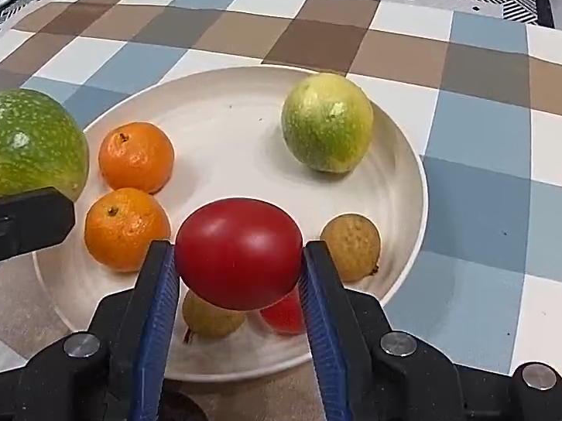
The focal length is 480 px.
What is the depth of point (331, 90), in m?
0.259
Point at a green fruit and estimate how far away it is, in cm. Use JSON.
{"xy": [18, 144], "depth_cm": 15.7}
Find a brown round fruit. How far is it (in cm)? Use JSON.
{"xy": [354, 241], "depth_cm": 21.3}
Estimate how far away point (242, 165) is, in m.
0.299
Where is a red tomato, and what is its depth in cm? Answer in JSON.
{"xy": [238, 248], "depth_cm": 11.8}
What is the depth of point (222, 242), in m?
0.119
